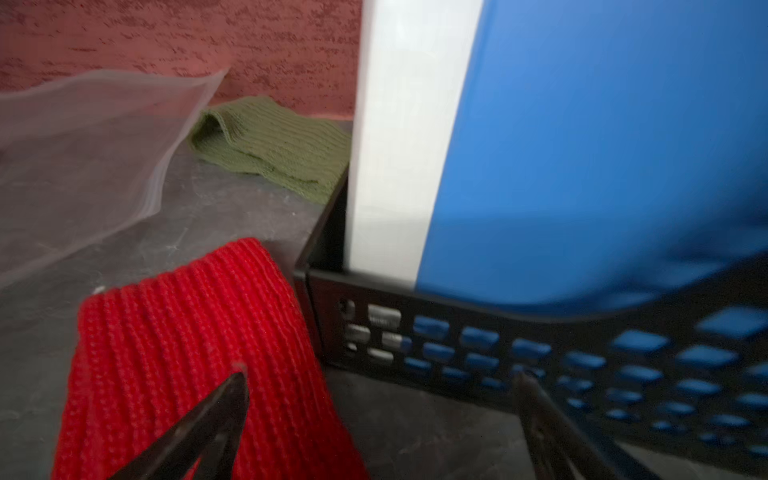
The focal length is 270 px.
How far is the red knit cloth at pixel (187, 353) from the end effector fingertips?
That's about 122 mm.
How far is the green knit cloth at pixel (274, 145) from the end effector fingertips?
That's about 281 mm.
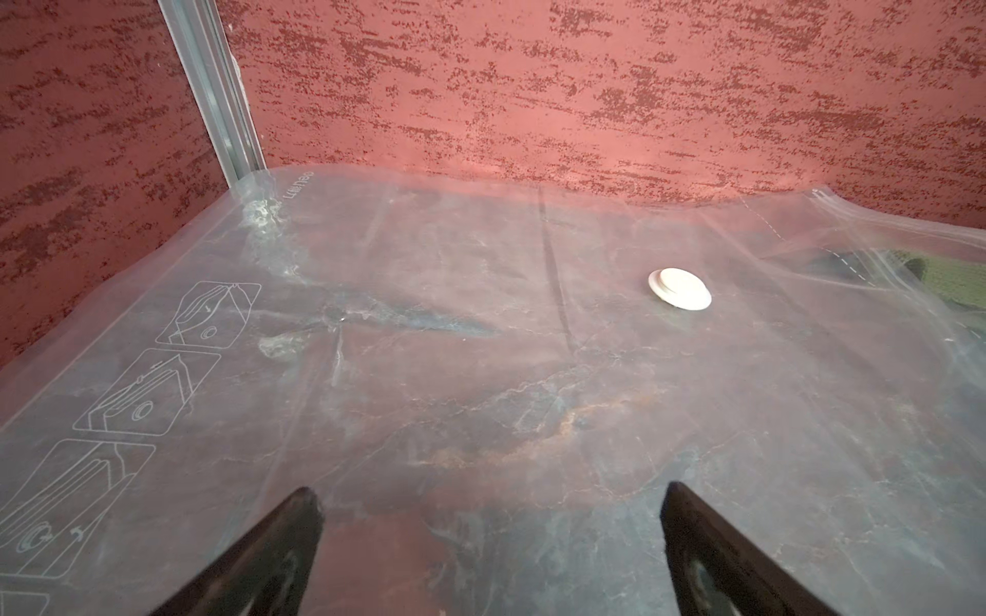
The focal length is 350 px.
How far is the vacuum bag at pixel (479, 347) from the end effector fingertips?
That's about 163 mm.
